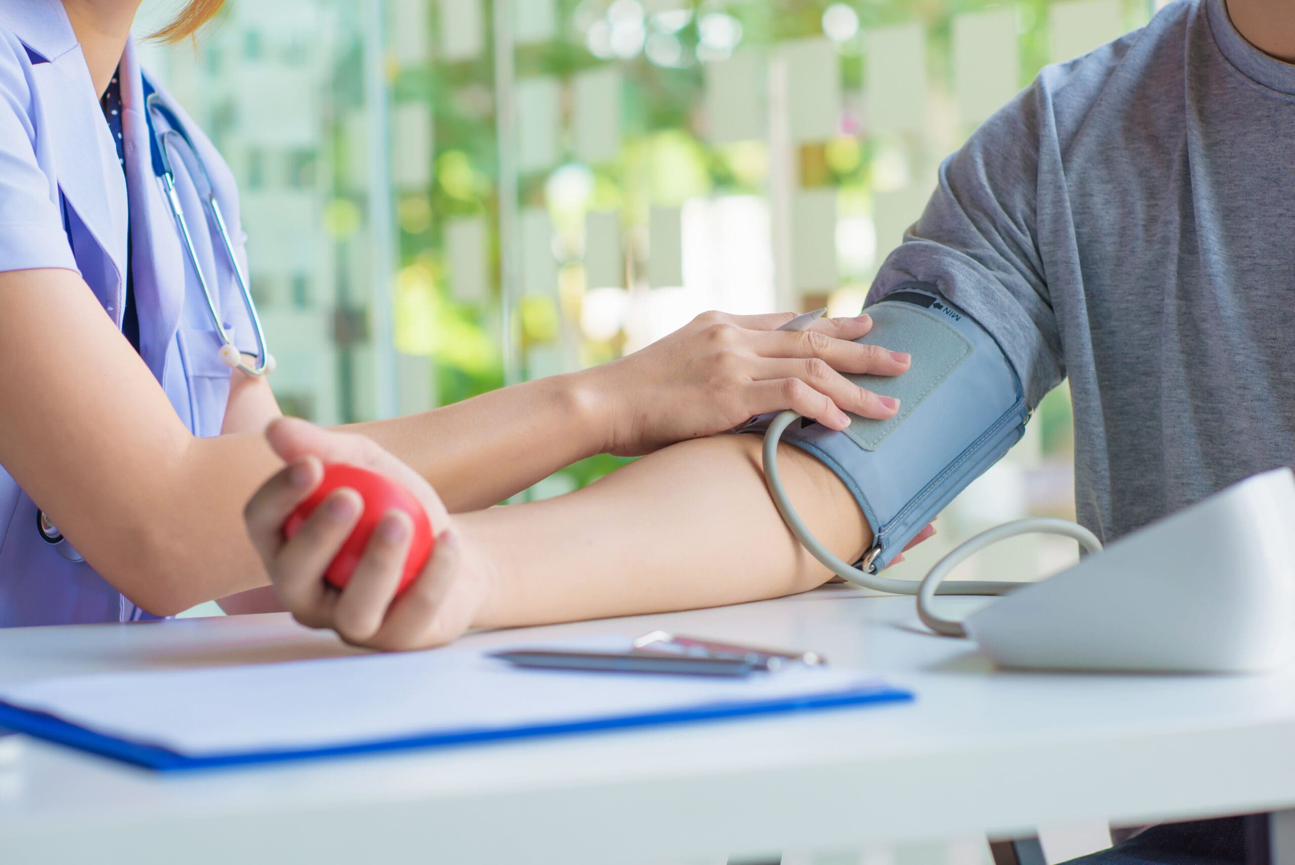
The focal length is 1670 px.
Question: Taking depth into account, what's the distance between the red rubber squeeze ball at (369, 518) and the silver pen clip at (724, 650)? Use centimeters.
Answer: 17.7 centimeters.

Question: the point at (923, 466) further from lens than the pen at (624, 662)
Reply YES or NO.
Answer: YES.

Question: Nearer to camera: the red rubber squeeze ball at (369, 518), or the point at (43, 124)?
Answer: The red rubber squeeze ball at (369, 518).

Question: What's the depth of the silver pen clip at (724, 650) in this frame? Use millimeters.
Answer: 744 millimeters.

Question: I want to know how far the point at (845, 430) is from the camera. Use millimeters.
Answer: 1085 millimeters.

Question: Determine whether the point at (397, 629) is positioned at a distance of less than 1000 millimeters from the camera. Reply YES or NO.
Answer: YES.

